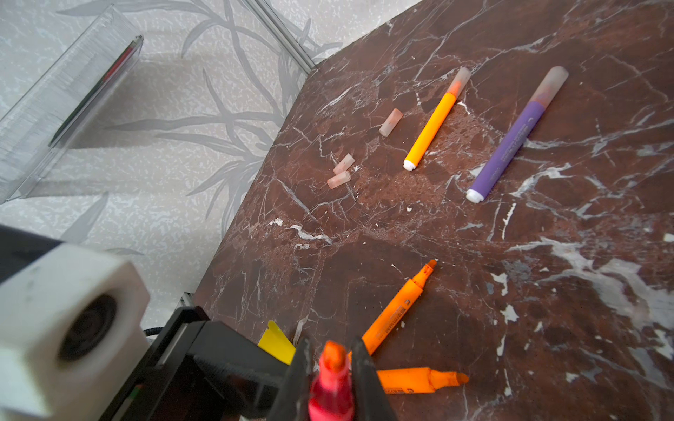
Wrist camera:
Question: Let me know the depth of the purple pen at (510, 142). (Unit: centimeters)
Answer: 21.2 centimeters.

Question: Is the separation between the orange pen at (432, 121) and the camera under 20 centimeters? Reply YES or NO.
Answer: NO.

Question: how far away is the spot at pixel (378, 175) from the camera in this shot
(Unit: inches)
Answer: 12.9 inches.

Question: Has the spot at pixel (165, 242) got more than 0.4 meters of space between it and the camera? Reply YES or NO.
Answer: YES.

